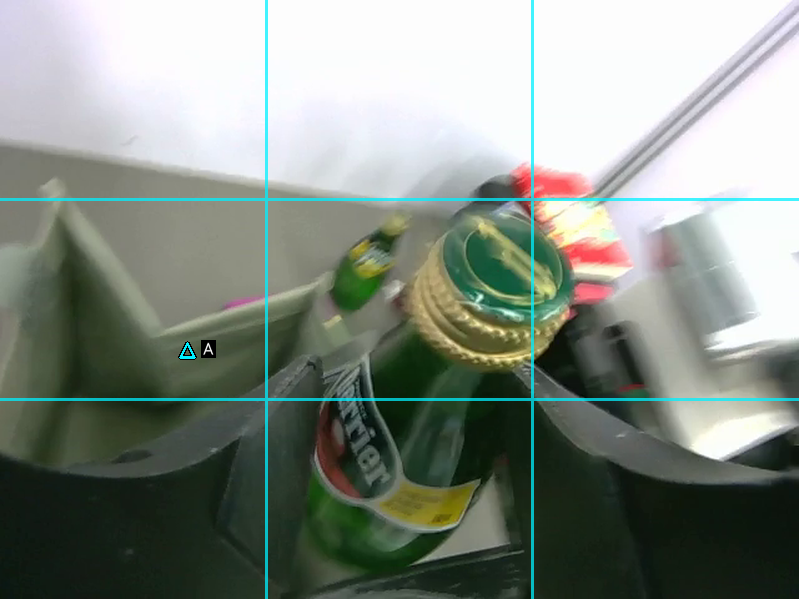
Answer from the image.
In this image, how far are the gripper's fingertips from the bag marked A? 21.2 cm
